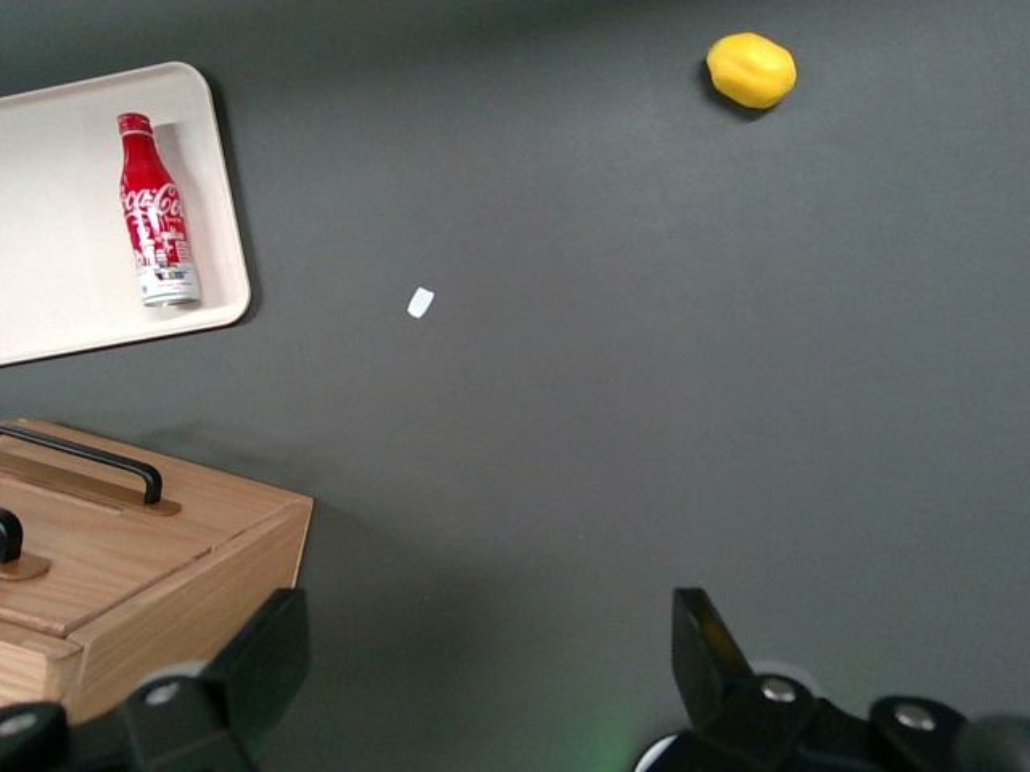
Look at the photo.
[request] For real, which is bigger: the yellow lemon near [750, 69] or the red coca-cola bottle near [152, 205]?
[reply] the red coca-cola bottle
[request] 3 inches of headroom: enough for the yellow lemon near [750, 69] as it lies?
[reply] yes
